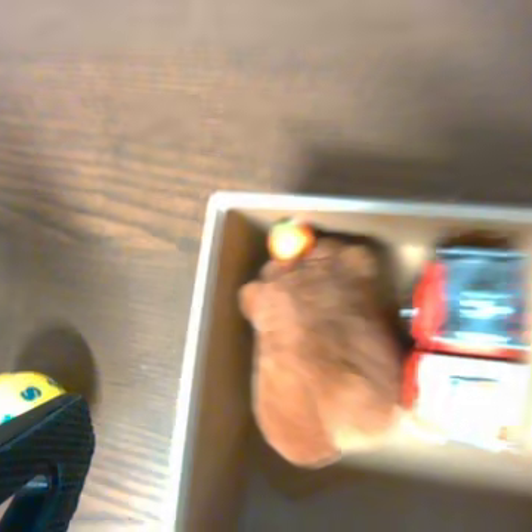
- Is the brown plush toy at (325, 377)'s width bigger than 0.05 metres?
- yes
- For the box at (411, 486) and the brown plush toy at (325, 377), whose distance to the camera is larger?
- the box
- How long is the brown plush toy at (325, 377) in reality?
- 0.108 metres
